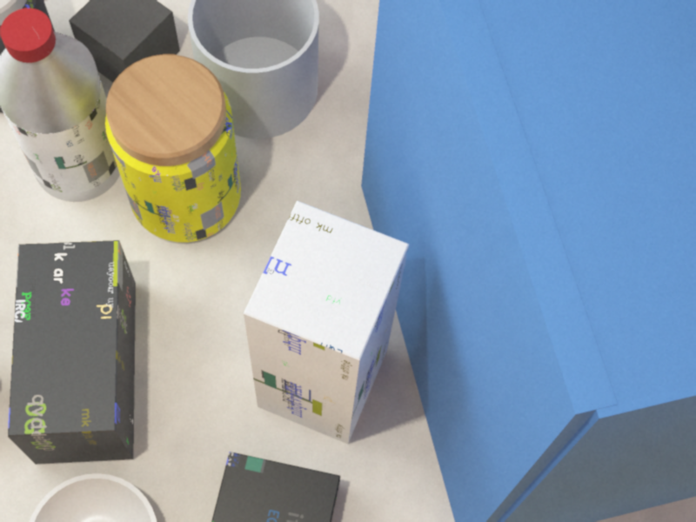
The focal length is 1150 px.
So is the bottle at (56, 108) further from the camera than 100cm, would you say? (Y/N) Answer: N
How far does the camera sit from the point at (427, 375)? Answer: 73.4cm
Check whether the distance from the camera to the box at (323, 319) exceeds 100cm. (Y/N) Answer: N
